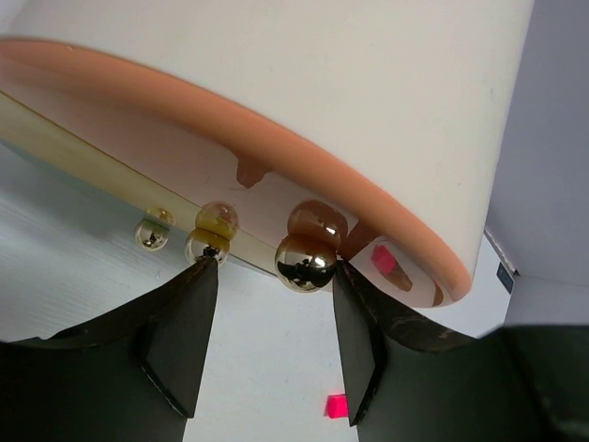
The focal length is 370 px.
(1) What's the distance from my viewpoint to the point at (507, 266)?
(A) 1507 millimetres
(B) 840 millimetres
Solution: B
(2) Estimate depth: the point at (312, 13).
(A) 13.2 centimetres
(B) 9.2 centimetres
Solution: B
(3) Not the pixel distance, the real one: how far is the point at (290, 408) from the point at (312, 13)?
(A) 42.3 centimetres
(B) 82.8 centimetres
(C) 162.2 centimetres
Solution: A
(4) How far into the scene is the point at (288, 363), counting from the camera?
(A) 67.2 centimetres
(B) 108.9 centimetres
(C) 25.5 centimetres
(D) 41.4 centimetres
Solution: D
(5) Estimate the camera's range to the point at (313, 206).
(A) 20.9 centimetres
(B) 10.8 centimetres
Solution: B
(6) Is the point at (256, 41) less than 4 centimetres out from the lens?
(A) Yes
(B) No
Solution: B
